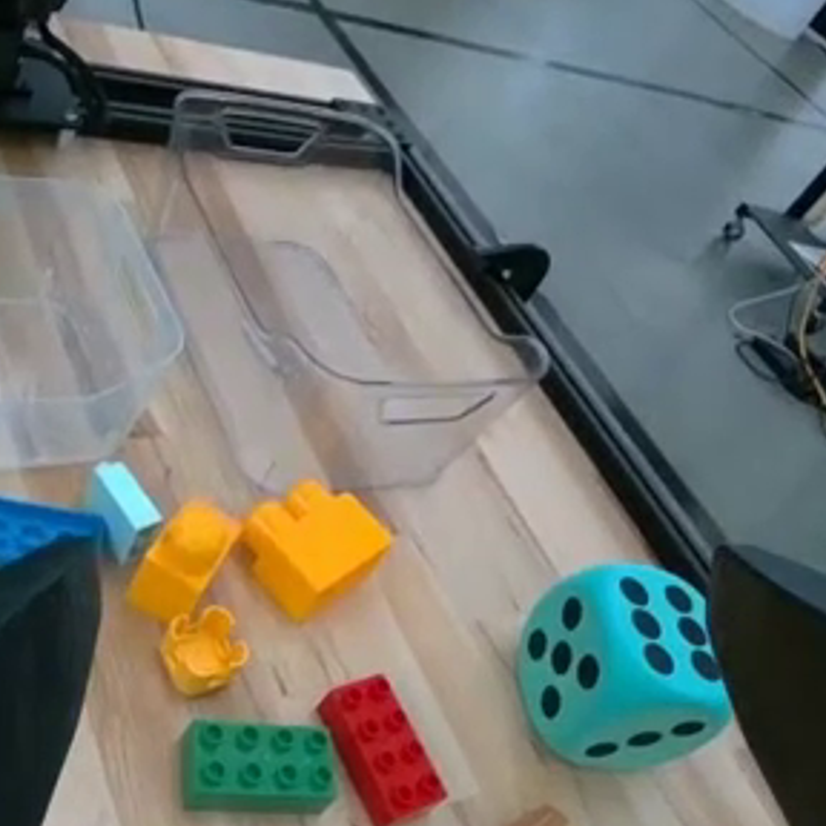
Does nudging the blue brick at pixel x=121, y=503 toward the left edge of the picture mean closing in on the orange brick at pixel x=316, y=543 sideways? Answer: no
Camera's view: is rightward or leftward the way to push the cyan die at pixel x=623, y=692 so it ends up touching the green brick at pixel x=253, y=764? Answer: leftward
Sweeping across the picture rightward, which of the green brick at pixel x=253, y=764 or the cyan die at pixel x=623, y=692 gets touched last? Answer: the cyan die
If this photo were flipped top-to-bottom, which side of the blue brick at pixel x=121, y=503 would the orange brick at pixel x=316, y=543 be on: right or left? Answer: right
